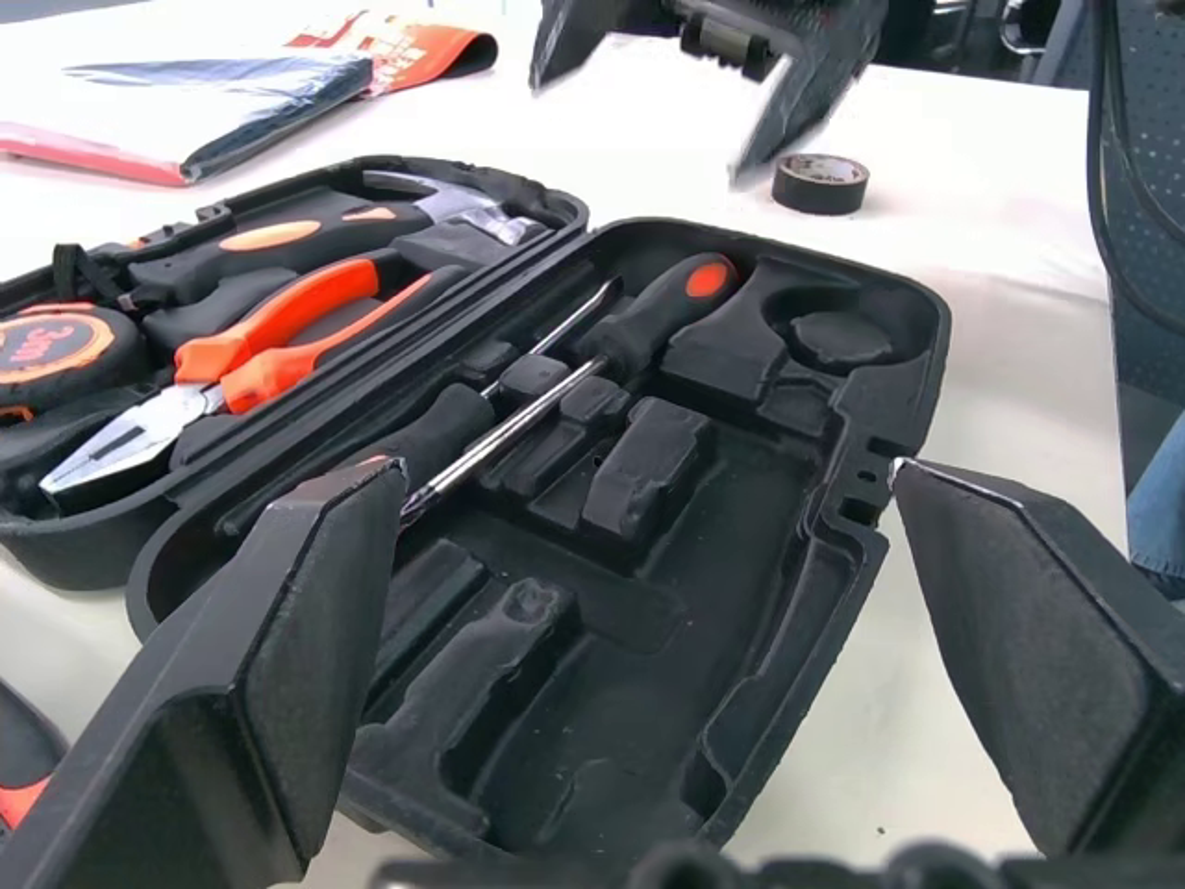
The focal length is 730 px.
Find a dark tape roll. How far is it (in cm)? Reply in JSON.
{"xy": [811, 184], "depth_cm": 39.1}
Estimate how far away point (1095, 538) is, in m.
0.071
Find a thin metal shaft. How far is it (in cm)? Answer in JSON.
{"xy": [528, 415], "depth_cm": 21.2}
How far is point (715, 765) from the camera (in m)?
0.125
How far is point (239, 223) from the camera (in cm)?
30.7
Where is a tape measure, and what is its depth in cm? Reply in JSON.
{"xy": [67, 350], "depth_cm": 22.3}
